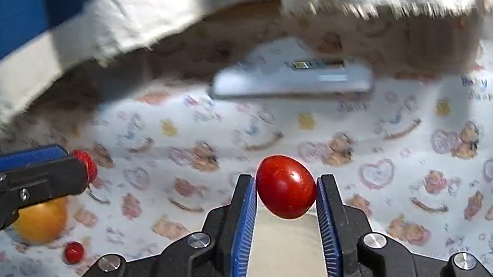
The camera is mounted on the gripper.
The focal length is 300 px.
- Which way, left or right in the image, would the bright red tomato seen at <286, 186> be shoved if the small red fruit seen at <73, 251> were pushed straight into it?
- right
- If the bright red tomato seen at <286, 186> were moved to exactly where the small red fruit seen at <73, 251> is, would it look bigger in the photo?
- no
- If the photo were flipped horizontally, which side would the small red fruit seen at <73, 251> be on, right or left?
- right
